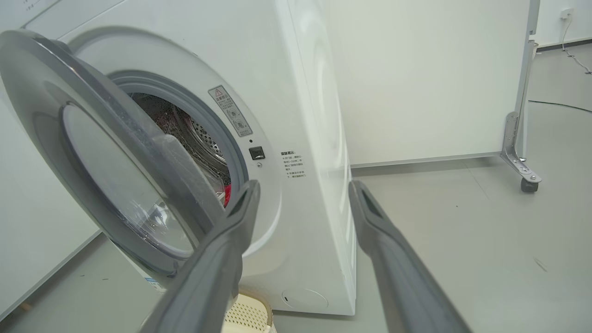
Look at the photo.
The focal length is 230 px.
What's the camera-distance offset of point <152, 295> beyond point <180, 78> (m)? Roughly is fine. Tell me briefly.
Roughly 0.44 m farther from the camera.
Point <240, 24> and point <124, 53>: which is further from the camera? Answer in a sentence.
That would be point <124, 53>.
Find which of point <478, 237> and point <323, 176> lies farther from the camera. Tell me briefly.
Point <478, 237>, I'd say.
